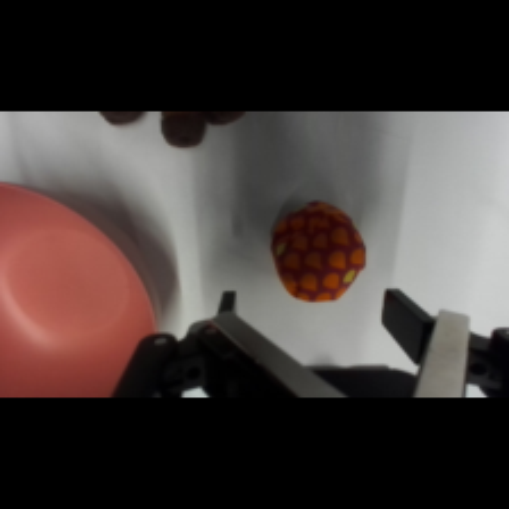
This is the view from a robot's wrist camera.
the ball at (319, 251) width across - 5.2 cm
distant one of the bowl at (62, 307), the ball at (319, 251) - the bowl
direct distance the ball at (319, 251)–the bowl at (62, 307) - 20.7 cm
